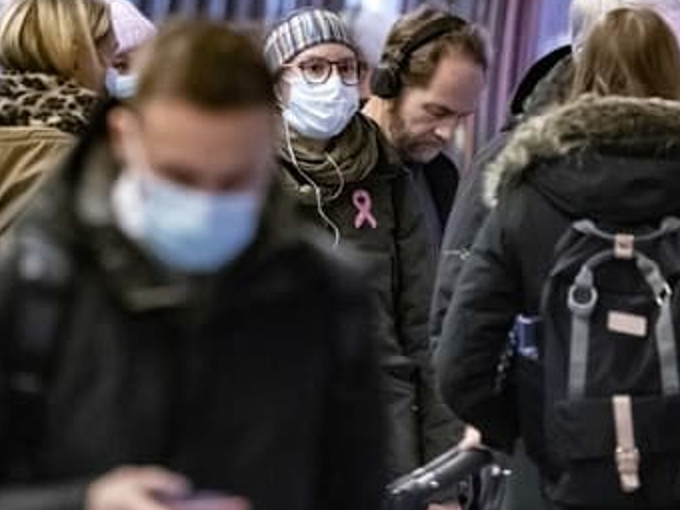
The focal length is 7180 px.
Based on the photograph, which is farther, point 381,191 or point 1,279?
point 381,191

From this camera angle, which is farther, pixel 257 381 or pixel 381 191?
pixel 381 191

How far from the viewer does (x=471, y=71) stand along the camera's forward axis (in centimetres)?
1433

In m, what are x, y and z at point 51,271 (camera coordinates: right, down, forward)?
(-0.30, 0.02, 7.40)

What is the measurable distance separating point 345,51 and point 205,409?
20.1 feet

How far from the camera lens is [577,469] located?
1086cm

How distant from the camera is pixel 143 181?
7.31 metres

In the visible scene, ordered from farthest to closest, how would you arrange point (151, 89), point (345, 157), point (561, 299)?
point (345, 157)
point (561, 299)
point (151, 89)

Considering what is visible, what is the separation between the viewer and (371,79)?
14.7 m

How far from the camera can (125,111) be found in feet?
24.4

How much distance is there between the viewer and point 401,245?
44.0 ft

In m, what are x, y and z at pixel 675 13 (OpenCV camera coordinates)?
(0.58, -0.42, 12.48)

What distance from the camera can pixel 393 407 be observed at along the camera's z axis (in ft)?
42.9

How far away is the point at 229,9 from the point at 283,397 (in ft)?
81.1

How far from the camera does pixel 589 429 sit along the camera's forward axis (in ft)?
35.3

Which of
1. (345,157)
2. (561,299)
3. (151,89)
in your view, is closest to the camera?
(151,89)

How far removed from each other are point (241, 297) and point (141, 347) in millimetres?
121

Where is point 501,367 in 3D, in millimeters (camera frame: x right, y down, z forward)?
(250, 174, 11155)

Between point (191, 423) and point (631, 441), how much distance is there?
337cm

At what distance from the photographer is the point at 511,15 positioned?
2281cm

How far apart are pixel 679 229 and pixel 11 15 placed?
5.23 feet

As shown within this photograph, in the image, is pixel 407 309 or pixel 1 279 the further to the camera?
pixel 407 309

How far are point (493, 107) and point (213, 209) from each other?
1650 centimetres
